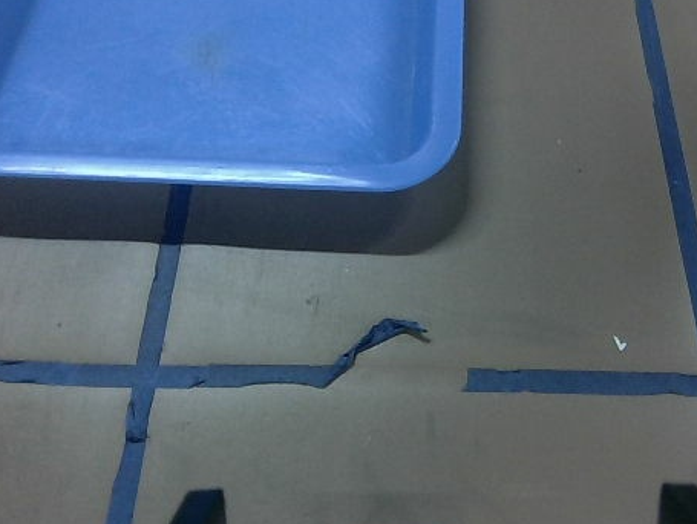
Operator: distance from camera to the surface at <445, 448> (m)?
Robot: About 0.286 meters
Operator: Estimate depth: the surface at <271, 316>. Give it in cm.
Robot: About 31.6 centimeters
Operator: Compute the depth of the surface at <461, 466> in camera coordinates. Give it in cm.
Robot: About 28.2 centimeters
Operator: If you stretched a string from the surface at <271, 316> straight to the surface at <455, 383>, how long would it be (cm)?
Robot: About 8.5 centimeters
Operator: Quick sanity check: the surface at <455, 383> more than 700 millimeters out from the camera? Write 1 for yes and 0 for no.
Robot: 0
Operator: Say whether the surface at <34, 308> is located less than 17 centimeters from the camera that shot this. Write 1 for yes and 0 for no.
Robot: 0
